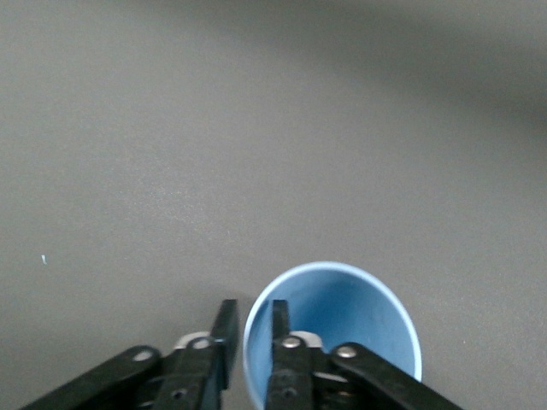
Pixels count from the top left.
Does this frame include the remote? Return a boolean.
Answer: false
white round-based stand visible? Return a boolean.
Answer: false
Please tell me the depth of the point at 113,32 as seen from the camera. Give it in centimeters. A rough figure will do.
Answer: 36 centimeters
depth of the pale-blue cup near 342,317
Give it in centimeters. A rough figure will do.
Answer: 20 centimeters
